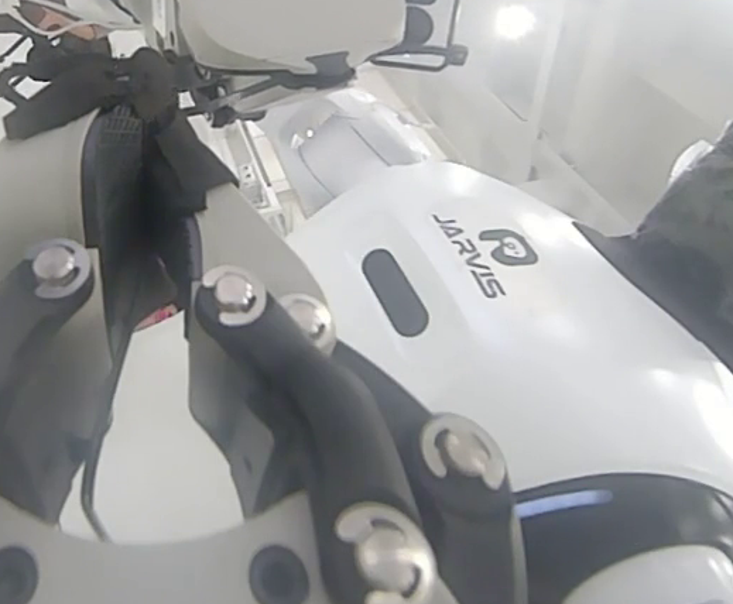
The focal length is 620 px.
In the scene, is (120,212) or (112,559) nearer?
(112,559)

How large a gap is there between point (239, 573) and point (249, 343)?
2.8 cm

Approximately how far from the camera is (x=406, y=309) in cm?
45.5

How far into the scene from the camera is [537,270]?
465 mm

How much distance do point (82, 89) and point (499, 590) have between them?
0.101 metres

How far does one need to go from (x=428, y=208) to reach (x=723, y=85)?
459.3 centimetres

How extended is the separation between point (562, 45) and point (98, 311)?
18.259 ft

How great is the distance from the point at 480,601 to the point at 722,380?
49.5 cm

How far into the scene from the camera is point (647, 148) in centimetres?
497.8

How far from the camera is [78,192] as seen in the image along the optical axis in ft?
0.321

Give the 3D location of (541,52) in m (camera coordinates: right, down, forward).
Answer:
(1.318, -1.970, 5.224)

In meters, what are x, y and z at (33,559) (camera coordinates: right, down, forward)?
(-0.034, 0.026, 0.066)

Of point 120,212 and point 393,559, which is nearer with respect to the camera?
point 393,559

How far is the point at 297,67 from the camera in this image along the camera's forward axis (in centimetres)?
13.7

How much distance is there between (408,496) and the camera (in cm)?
8.1

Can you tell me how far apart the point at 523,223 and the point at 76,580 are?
0.449 metres

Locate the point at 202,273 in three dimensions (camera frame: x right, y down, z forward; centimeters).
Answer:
(-2.5, -0.4, 9.8)

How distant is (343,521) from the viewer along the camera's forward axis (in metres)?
0.075

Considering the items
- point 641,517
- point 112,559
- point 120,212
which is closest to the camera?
point 112,559

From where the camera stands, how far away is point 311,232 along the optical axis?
512 mm

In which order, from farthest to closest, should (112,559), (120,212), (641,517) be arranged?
1. (641,517)
2. (120,212)
3. (112,559)

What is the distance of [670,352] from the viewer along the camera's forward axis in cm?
49.4

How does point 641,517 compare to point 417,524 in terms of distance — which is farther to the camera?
point 641,517
